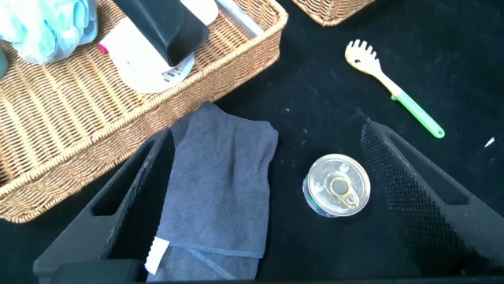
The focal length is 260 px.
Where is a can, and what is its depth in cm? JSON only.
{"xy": [336, 185], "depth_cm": 26.8}
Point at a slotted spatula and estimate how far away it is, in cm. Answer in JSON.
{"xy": [361, 57], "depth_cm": 36.1}
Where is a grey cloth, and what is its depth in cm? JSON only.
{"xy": [216, 207], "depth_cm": 27.1}
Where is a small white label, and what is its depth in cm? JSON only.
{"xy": [163, 244], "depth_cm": 26.6}
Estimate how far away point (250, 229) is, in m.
0.269
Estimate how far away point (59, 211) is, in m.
0.285
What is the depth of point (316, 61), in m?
0.377
